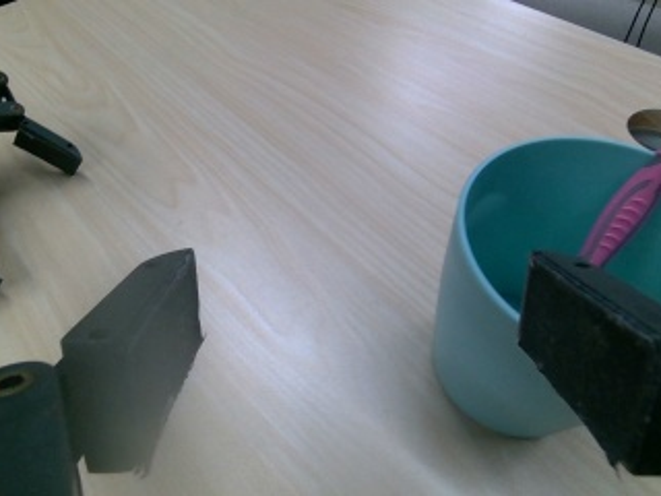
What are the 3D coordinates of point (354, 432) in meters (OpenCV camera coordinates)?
(0.010, 0.082, 0.198)

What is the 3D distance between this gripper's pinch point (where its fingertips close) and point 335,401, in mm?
113

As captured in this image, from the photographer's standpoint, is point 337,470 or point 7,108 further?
point 7,108

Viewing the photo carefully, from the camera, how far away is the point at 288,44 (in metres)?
0.389

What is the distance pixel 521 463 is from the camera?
0.190 m

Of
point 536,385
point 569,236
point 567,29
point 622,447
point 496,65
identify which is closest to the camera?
point 622,447

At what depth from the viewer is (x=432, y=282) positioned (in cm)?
24.3

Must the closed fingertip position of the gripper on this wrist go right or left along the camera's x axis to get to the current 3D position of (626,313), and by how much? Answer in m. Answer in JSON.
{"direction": "right", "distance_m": 0.040}

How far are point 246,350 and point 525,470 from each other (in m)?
0.135

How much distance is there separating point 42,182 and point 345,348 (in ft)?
0.777

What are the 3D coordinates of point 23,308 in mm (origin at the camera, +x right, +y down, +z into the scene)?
(-169, 34, 241)

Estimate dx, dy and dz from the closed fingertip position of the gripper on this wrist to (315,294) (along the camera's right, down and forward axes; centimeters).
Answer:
(-1.4, 1.6, 12.8)

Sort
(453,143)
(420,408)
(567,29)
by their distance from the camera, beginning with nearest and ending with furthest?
(420,408) < (453,143) < (567,29)

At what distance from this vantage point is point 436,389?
0.684 ft

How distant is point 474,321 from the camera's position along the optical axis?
14.1 centimetres

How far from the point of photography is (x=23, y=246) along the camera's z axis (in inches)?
10.48

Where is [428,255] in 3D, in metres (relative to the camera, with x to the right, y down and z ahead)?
(0.055, 0.004, 0.253)

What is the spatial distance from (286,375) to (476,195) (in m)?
0.121

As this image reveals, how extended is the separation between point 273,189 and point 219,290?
78mm

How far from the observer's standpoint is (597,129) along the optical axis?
0.312 meters

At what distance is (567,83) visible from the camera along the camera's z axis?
13.47 inches

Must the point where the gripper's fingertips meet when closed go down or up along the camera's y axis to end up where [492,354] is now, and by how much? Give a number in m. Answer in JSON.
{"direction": "down", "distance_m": 0.026}

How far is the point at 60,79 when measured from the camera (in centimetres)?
37.2

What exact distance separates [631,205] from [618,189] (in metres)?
0.013

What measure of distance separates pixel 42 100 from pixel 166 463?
0.315m

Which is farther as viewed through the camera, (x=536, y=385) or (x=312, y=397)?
(x=312, y=397)

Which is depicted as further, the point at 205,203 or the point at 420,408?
the point at 205,203
